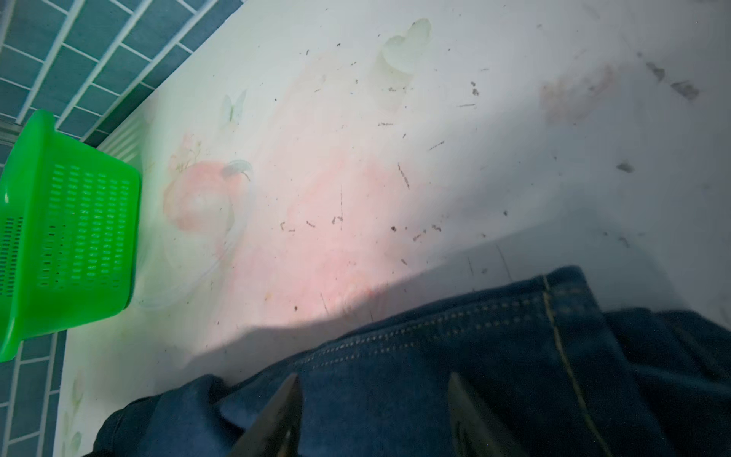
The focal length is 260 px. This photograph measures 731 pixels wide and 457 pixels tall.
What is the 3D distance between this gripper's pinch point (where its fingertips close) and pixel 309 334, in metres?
0.10

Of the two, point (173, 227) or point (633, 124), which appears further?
point (173, 227)

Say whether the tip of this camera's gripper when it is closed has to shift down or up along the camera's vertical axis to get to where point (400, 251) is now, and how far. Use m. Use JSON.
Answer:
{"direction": "up", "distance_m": 0.043}

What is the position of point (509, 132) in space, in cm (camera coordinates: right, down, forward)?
(7.1, -5.0, 13.1)

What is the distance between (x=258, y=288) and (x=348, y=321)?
9.5 cm

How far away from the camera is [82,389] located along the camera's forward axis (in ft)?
1.36

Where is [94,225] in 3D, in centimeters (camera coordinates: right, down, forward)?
(-33.8, -1.5, 31.5)

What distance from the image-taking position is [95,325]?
1.359ft

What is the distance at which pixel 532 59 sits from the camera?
130 millimetres

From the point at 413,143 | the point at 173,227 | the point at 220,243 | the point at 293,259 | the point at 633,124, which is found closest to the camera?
the point at 633,124

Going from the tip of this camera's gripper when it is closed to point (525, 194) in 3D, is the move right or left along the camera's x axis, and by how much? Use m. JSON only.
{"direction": "right", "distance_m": 0.076}

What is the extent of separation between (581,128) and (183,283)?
1.171ft

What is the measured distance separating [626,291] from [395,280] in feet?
0.34

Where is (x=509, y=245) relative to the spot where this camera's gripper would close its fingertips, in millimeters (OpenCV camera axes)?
(69, -47, 32)

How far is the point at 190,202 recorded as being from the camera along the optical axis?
0.29 meters

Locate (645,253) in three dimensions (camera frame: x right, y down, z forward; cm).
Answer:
(10.8, 0.5, 10.2)

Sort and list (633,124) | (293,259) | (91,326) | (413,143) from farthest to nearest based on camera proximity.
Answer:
(91,326)
(293,259)
(413,143)
(633,124)

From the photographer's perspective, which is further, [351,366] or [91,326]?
[91,326]

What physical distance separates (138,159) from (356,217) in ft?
1.37

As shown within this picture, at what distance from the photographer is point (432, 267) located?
0.474 ft

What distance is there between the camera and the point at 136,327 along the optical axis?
33.3cm

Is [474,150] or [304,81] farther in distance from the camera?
[304,81]

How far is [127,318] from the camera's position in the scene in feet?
1.15

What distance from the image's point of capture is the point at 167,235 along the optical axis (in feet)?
1.04

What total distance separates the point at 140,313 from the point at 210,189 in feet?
0.64

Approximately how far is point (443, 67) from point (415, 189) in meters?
0.07

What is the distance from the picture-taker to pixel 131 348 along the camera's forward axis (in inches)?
13.15
